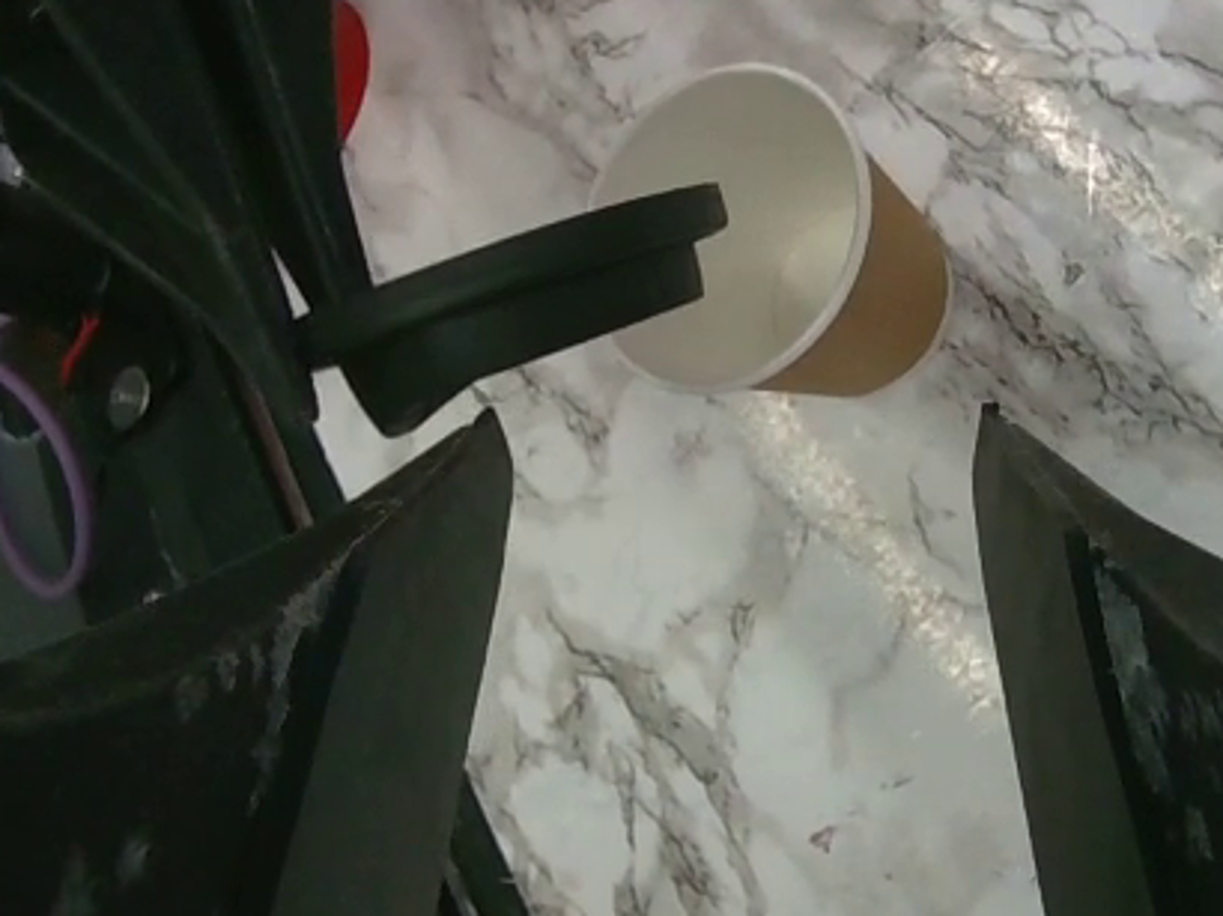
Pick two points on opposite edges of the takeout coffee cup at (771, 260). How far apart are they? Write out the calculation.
Real span ~ 8.5 cm
Endpoints: (771, 67), (771, 389)
Span in the image = 389 - 67 = 322 px
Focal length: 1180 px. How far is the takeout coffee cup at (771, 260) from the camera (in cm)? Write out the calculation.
Depth = focal length * real span / span in the image = 1180 * 8.5 / 322 = 31.1 cm
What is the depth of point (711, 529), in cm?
39.0
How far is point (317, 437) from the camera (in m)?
0.498
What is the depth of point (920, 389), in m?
0.364
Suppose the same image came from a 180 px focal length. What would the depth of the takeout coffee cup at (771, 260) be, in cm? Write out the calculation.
Depth = focal length * real span / span in the image = 180 * 8.5 / 322 = 4.8 cm
